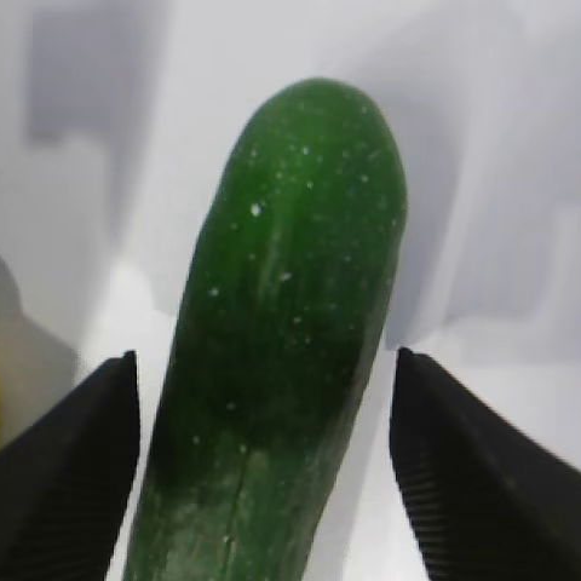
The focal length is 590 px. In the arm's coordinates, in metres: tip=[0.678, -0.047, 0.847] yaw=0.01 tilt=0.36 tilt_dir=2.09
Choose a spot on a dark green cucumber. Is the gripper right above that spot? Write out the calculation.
Dark green cucumber: at (280, 326)
Going straight down, the gripper lands at: (261, 393)
Error right in the image: about 0.006 m
Error up in the image: about 0.017 m
Image right, in the arm's axes = (cos(yaw), sin(yaw)) = (cos(0.01), sin(0.01)) = (1.000, 0.010)
Image up, in the arm's axes = (-sin(yaw), cos(yaw)) = (-0.010, 1.000)
Move = error right * image right + error up * image up = 0.006 * (1.000, 0.010) + 0.017 * (-0.010, 1.000) = (0.006, 0.017) m
Target = tip + move = (0.678, -0.047) + (0.006, 0.017) = (0.684, -0.030) m
Distance to move = sqrt(0.006^2 + 0.017^2) = 0.018 m
Lined up (within 0.02 m)? 0.018 < 0.02, so yes
